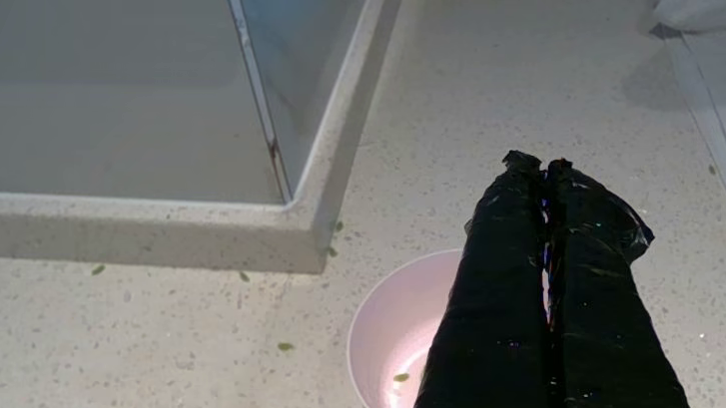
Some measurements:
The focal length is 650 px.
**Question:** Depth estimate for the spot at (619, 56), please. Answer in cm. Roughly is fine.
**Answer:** 56cm

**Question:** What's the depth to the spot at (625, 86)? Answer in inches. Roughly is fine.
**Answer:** 21in

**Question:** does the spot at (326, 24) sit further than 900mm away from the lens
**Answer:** no

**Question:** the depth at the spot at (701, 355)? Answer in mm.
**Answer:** 335mm

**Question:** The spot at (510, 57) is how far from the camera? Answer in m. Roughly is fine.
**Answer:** 0.57m

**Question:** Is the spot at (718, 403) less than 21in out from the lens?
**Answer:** yes

